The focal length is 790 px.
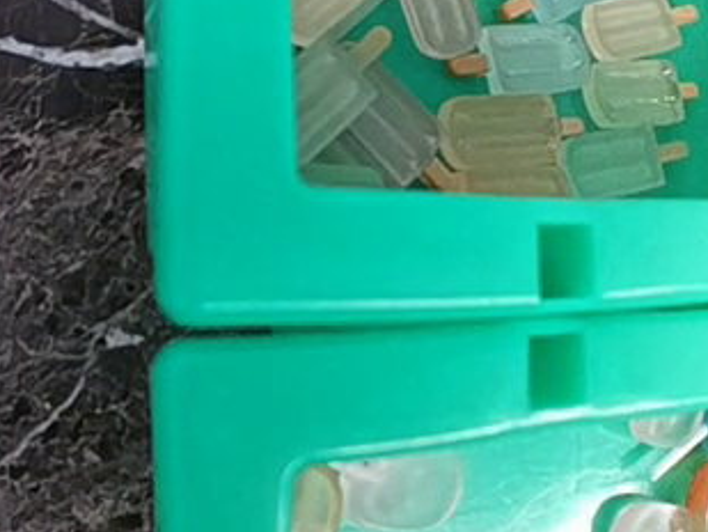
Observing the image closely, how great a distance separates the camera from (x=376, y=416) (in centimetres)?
6.3

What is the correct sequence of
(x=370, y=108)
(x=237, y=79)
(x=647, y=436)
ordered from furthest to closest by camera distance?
1. (x=647, y=436)
2. (x=370, y=108)
3. (x=237, y=79)

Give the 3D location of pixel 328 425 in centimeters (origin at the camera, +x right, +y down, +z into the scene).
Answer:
(-0.2, 1.3, 6.2)

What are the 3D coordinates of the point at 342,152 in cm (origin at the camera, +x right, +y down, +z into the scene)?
(-0.2, -2.0, 14.2)

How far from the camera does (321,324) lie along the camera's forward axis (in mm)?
63

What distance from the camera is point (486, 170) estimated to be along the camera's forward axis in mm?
152

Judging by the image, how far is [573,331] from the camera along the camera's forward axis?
0.073 metres

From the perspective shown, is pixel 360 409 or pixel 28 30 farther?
pixel 28 30

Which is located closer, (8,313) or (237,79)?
(237,79)

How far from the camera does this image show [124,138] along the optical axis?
0.603ft

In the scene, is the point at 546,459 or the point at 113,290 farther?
the point at 113,290

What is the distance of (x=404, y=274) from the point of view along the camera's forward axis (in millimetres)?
63

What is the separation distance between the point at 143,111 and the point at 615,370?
0.145 metres

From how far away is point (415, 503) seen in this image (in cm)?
14.2

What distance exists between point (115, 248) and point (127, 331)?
20 millimetres

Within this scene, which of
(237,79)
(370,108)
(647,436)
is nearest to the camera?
(237,79)

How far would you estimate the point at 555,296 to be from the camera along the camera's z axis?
7.0 centimetres

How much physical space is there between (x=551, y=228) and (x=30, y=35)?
154 mm

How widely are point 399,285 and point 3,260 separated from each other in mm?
137

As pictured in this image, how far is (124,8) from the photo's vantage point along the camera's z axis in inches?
7.36

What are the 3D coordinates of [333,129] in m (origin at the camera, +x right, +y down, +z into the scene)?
(-0.003, -0.024, 0.139)

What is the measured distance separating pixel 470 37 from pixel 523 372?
0.330 feet
